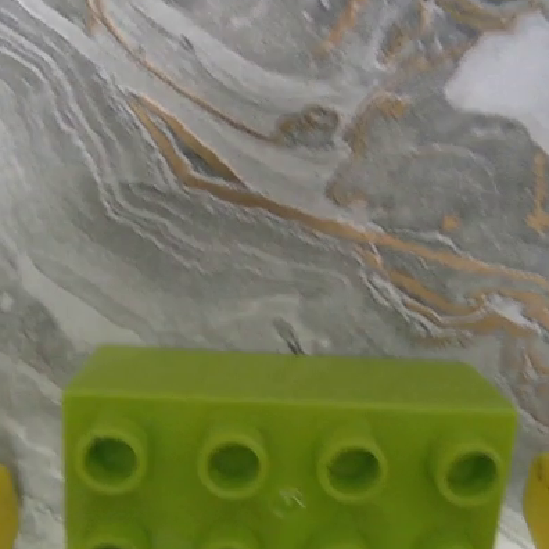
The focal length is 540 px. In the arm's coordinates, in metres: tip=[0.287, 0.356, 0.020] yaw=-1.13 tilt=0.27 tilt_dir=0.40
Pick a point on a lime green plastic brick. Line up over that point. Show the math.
Lime green plastic brick: at (232, 476)
Going straight down, the gripper lands at: (270, 484)
Offset right in the image ≈ -0.006 m
Offset up in the image ≈ 0.012 m
Image right, in the arm's axes = (cos(yaw), sin(yaw)) = (cos(-1.13), sin(-1.13)) = (0.427, -0.904)
Image up, in the arm's axes = (-sin(yaw), cos(yaw)) = (0.904, 0.427)
Move = offset right × image right + offset up × image up = -0.006 × (0.427, -0.904) + 0.012 × (0.904, 0.427) = (0.008, 0.011) m
Goal = tip + move = (0.287, 0.356) + (0.008, 0.011) = (0.295, 0.367) m
Length of the move = √(0.008² + 0.011²) = 0.014 m
Lined up to begin with (within 0.02 m)? 0.014 < 0.02, so yes
